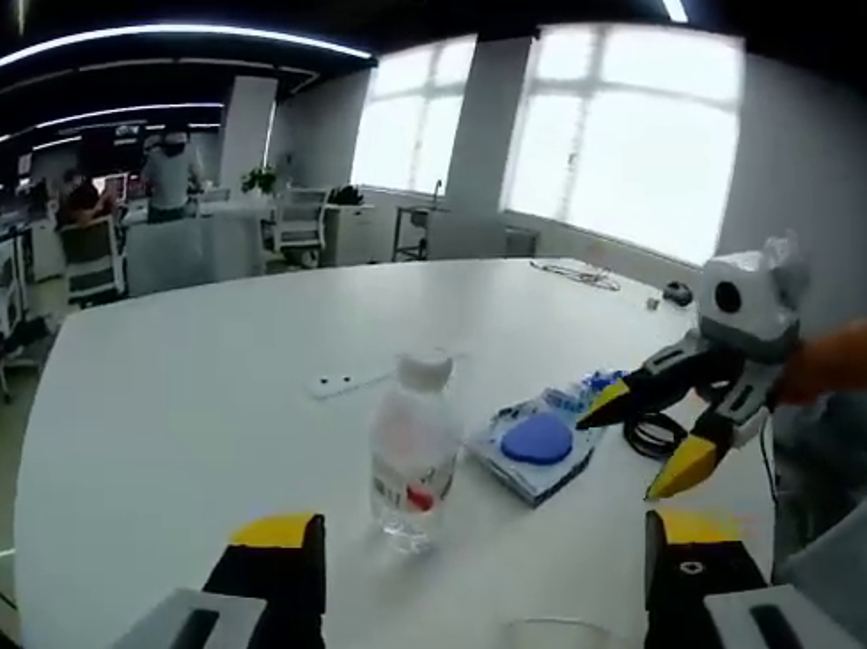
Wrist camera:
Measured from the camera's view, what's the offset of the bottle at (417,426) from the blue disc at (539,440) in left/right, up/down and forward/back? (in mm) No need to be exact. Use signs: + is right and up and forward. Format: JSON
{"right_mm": -108, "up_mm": 61, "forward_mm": -215}

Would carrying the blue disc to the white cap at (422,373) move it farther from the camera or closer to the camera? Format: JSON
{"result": "closer"}

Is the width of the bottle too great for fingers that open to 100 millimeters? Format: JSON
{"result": false}

